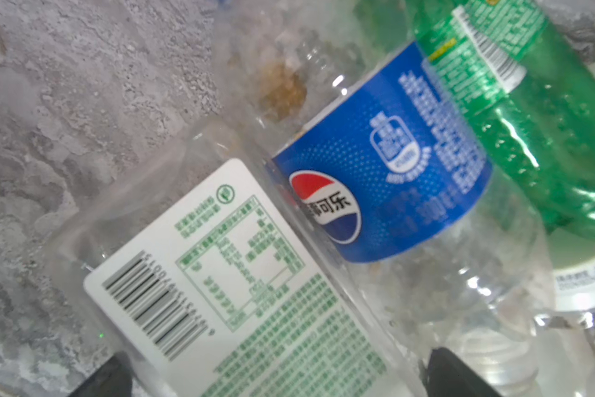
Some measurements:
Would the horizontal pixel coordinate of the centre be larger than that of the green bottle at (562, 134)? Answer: no
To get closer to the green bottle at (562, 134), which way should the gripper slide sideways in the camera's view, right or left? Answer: right
